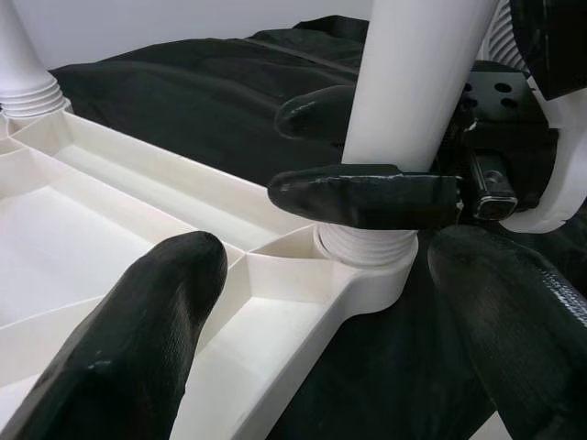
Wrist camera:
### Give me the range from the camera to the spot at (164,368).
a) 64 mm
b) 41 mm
a)

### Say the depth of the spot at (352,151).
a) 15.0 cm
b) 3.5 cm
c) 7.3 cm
a)

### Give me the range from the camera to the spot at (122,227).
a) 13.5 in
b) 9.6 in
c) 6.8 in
b)

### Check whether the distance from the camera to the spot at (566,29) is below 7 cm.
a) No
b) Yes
a)

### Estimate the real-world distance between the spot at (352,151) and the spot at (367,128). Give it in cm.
1.3 cm

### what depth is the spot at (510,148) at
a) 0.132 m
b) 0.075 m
a)

